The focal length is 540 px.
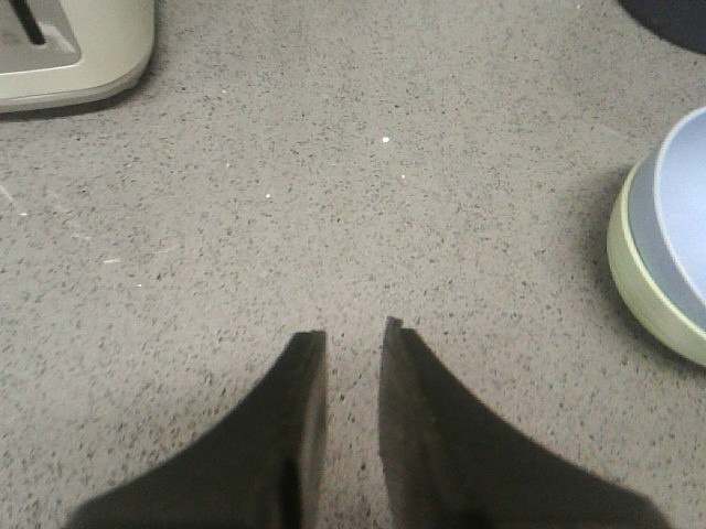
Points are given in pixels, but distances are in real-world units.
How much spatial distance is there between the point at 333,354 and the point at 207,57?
0.741 feet

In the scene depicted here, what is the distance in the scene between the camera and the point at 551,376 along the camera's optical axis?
0.921ft

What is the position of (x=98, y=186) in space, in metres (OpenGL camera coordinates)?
(-0.147, 0.031, -0.315)

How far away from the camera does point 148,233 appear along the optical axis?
0.302m

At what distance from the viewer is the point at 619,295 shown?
30.8cm

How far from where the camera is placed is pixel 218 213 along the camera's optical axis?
1.025ft

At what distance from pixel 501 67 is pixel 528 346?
0.209 meters

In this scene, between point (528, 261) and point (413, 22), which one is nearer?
point (528, 261)

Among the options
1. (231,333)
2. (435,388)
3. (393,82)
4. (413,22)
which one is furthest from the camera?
(413,22)

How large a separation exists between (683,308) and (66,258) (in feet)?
0.991

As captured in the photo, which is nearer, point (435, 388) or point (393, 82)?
point (435, 388)

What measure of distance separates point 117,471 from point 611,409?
0.778 ft

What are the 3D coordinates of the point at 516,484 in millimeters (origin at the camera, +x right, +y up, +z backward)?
(19, -28, -63)

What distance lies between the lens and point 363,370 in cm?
27.4

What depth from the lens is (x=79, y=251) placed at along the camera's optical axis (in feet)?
0.961

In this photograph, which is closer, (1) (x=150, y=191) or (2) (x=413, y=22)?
(1) (x=150, y=191)

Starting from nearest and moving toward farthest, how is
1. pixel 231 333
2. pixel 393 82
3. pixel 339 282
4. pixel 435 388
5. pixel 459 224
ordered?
pixel 435 388 < pixel 231 333 < pixel 339 282 < pixel 459 224 < pixel 393 82

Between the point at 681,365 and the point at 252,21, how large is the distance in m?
0.351

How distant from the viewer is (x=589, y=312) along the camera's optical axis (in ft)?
0.987

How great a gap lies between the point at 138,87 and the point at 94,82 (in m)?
0.044

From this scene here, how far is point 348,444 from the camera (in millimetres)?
255

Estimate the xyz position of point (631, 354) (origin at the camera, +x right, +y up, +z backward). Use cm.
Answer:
(14.8, -6.1, -29.1)

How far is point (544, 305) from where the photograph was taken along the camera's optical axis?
301 millimetres
